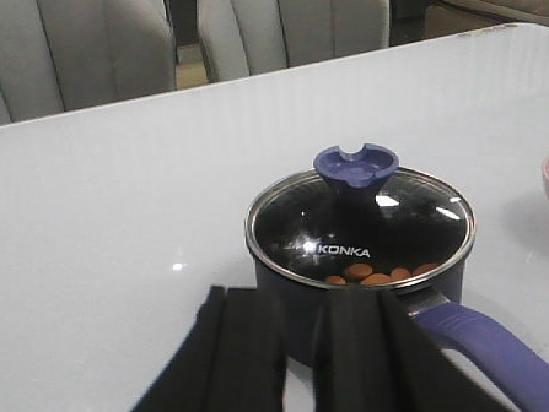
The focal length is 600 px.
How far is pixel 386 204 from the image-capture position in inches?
17.63

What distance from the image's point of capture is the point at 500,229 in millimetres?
574

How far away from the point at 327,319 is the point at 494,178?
600mm

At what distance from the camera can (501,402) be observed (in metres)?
0.079

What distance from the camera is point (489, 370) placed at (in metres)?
0.314

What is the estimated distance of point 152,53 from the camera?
124.4 centimetres

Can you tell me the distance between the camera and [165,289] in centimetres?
54.1

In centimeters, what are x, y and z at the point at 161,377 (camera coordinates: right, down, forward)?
(-1.6, 2.4, 8.8)

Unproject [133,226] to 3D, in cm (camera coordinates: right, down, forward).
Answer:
(-14.5, 2.1, 63.2)

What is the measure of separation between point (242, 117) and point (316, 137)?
0.129 meters

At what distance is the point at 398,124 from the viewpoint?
0.800 m

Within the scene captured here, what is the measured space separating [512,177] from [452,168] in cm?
6.5

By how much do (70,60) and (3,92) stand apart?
0.476 ft

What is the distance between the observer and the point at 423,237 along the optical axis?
425 mm

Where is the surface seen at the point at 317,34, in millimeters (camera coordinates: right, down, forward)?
(100, -398, 1395)

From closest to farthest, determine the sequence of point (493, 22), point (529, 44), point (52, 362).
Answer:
point (52, 362)
point (529, 44)
point (493, 22)

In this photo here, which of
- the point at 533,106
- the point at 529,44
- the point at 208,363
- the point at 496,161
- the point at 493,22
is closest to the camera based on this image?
the point at 208,363

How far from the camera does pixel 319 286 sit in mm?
393

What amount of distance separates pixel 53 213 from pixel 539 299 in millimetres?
490

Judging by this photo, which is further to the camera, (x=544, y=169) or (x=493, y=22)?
(x=493, y=22)

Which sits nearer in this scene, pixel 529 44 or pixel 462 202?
pixel 462 202

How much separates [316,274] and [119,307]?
20.3 cm
